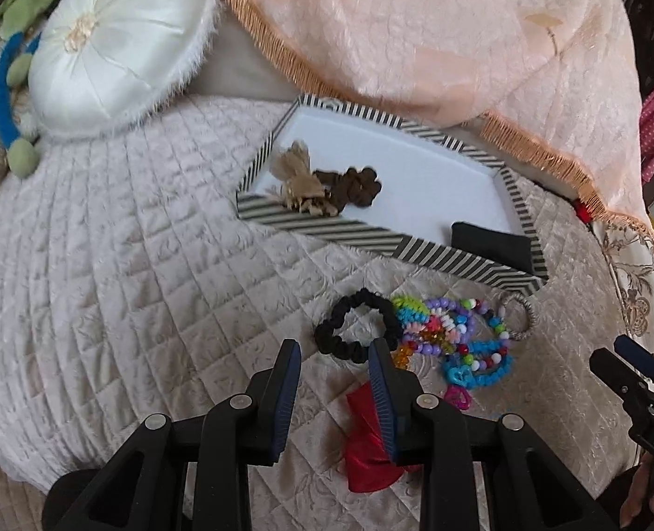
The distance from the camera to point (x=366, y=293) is 21.8cm.
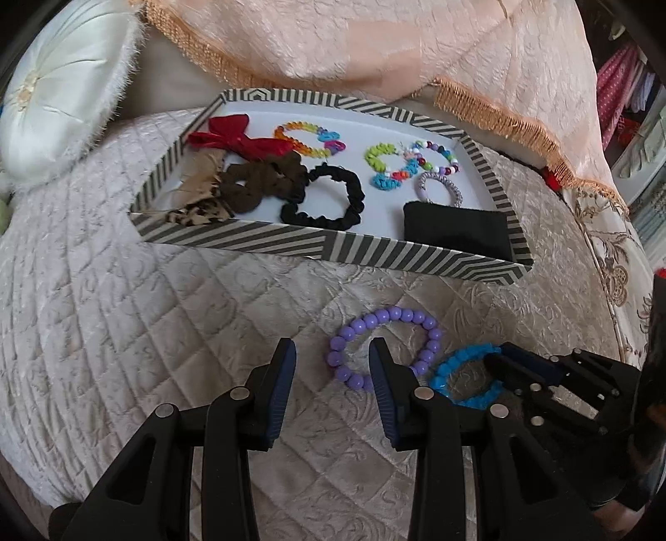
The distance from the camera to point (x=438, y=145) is 28.7cm.
